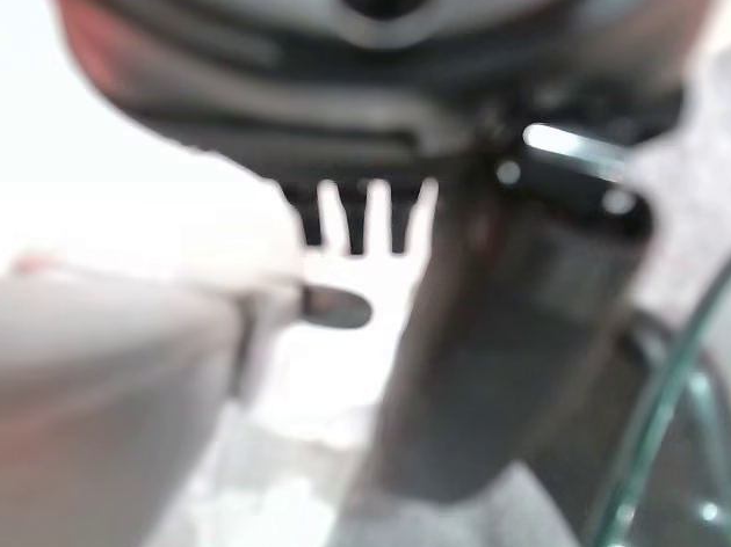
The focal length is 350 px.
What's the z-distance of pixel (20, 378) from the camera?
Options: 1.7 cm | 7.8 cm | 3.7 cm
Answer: 7.8 cm
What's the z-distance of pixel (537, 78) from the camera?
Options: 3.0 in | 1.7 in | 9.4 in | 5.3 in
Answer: 1.7 in
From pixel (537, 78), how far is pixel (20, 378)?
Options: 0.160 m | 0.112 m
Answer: 0.112 m
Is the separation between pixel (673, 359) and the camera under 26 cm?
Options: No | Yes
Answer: Yes
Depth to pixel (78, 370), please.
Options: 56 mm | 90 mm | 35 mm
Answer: 90 mm
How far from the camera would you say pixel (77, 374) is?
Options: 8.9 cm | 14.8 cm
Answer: 8.9 cm
